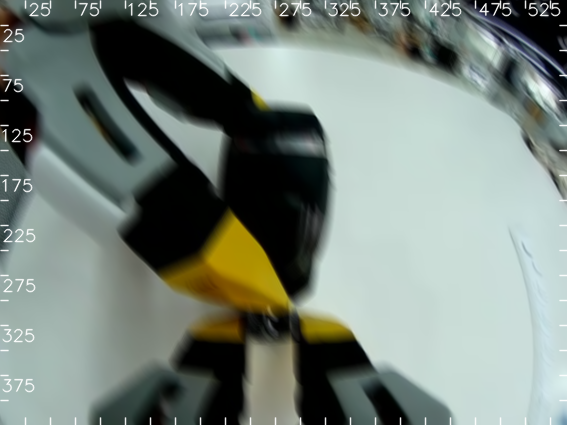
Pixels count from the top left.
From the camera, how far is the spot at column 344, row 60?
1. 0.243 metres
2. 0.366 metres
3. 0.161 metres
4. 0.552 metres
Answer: 2
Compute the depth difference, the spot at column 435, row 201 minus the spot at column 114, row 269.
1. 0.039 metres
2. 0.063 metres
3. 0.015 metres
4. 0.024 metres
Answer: 2
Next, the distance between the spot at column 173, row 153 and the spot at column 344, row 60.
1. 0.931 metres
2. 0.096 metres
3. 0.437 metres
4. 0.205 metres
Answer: 3
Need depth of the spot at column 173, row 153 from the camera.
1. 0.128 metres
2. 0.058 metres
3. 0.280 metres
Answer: 2
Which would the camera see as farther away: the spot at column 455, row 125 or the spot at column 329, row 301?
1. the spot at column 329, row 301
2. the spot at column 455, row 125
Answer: 2
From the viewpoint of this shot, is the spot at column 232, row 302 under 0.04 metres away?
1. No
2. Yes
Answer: 1
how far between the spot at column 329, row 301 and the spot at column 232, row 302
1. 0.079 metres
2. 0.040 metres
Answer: 1
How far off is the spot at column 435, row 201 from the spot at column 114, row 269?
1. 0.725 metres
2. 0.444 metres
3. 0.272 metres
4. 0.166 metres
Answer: 3
